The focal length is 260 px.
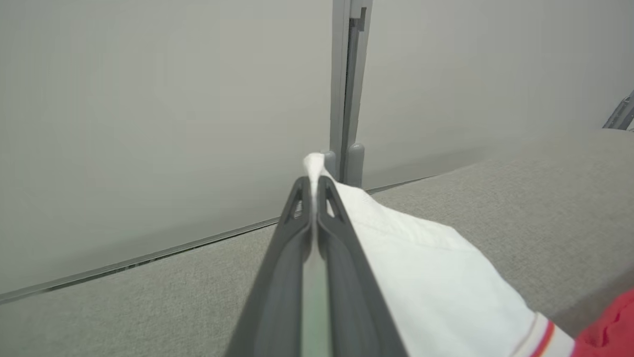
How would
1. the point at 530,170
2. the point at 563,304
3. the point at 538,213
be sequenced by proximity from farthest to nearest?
the point at 530,170, the point at 538,213, the point at 563,304

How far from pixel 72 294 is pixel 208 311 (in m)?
0.131

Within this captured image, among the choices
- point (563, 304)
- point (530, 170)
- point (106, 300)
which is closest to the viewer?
point (563, 304)

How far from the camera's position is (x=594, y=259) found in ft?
0.707

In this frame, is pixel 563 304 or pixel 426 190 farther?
pixel 426 190

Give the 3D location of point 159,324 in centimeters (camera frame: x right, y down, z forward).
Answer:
(-12.1, 11.2, 19.8)

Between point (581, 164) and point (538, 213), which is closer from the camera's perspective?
point (538, 213)

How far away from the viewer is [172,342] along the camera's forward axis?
18.8 cm

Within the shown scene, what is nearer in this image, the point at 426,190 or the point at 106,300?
the point at 106,300

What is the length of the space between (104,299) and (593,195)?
51.2cm

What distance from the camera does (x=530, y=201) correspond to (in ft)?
0.911

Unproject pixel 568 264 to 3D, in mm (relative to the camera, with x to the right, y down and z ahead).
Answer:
(219, 76, 213)

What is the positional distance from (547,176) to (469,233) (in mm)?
164

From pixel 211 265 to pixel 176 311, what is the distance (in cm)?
4.4

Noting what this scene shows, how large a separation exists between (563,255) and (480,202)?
84 mm

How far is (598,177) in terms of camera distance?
1.002 ft

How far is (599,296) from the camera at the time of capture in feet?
0.625

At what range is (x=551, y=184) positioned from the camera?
0.299 metres

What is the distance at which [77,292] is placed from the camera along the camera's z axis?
222 mm

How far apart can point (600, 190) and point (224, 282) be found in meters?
0.429

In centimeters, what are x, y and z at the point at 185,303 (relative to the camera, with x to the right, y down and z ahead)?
(-10.7, 10.1, 21.1)

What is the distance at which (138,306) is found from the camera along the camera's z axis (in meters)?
0.210

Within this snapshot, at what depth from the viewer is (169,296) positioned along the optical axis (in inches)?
8.51
